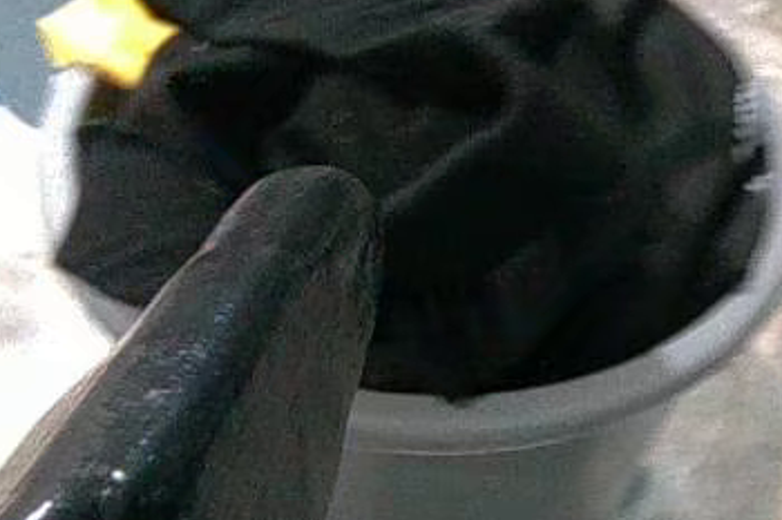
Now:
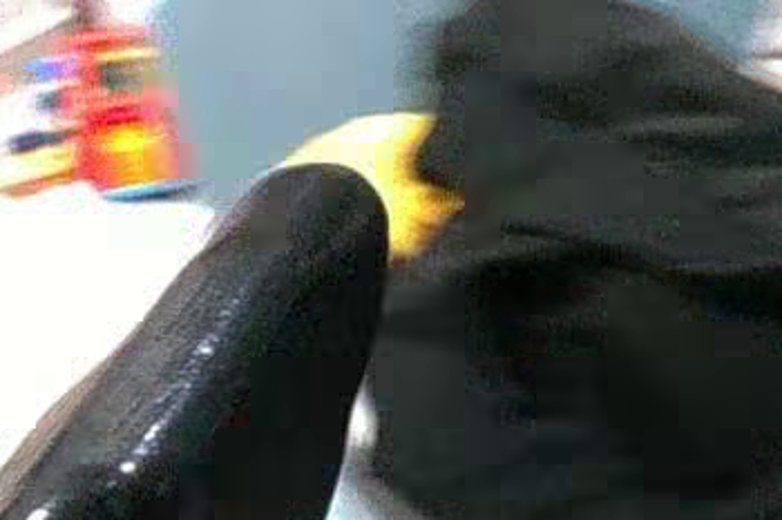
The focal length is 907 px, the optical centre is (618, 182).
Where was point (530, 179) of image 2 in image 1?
[244, 0]
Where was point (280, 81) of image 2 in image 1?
out of view
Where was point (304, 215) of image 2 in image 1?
on the gripper
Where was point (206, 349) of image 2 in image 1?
on the gripper
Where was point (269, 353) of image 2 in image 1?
on the gripper
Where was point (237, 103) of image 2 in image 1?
out of view
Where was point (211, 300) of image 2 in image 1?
on the gripper
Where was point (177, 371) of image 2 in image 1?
on the gripper
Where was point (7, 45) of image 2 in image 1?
out of view
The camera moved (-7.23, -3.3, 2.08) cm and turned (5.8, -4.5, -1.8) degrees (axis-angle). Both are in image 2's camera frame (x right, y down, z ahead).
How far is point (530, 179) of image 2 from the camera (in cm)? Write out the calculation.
Same point in image 1: (244, 0)
Lens distortion: small
Corrected for the turn = (244, 0) rotated by (-5.8, 4.5, 1.8) degrees = (334, 88)
Shift in x = 334 - 530 = -196 px
Pixels from centre = 334 - 618 = -284 px
Depth = (focal length * move right - pixels from centre * move ahead) / shift = (907 * (-7.23) - (-284) * 2.08) / (-196) = (-6557.61 - (-590.72)) / (-196) = -5966.89 / (-196) = 30.4 cm
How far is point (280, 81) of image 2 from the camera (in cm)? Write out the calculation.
Same point in image 1: out of view, so can't triangulate
Depth ~ 45.6 cm
